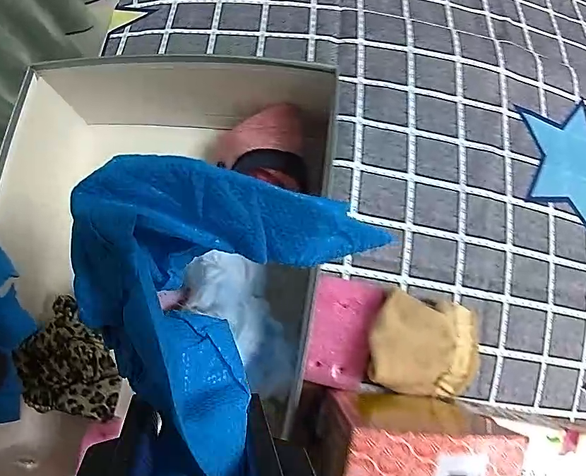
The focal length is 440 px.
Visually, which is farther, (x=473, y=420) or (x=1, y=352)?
(x=473, y=420)

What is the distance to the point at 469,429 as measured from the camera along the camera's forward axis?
0.156 m

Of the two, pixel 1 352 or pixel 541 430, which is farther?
pixel 541 430

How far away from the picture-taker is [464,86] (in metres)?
0.335

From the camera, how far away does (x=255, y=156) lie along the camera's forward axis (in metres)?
0.267

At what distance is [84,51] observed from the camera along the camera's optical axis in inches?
39.09

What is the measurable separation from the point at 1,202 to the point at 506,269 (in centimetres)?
35.4

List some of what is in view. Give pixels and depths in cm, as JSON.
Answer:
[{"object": "grey checked cover", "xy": [439, 25], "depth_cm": 35.0}, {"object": "tan pouch", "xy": [421, 346], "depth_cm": 25.6}, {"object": "pink sponge", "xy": [340, 328], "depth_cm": 27.4}]

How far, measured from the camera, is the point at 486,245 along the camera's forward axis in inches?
12.11

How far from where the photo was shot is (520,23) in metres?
0.355

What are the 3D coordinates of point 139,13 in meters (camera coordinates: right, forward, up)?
(-0.133, 0.359, 0.221)

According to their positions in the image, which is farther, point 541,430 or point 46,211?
point 46,211

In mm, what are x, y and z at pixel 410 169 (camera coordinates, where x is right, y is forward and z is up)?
(90, 321, 53)

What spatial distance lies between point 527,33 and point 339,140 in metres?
0.245

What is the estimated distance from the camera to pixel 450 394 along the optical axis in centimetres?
26.2

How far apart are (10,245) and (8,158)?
0.194ft

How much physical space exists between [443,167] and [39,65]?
0.974 feet

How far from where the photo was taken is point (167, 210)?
9.4cm
